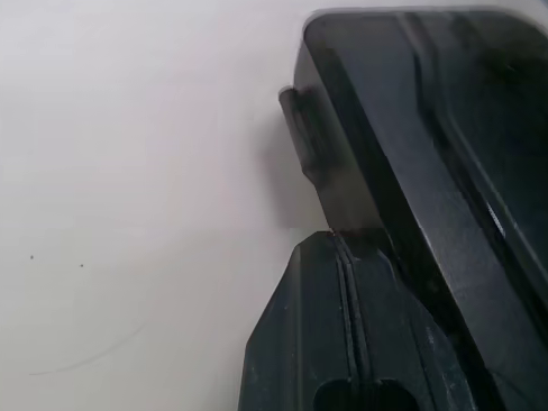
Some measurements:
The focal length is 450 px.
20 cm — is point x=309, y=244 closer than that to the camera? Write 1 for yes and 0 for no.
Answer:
1
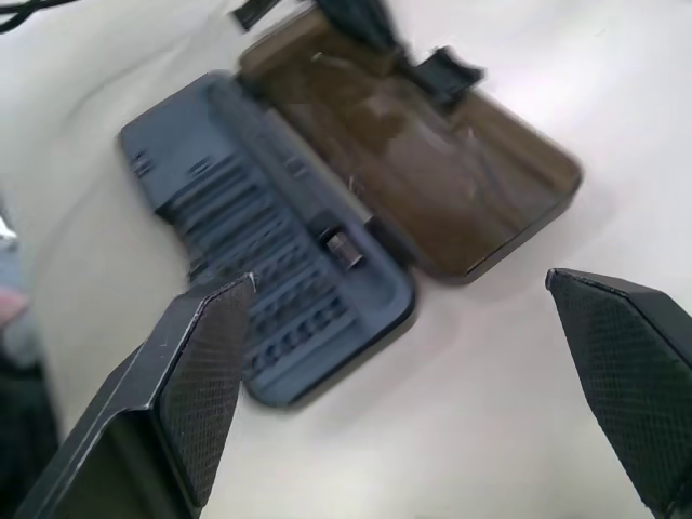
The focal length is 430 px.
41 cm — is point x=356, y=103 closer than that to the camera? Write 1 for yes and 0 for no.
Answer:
1
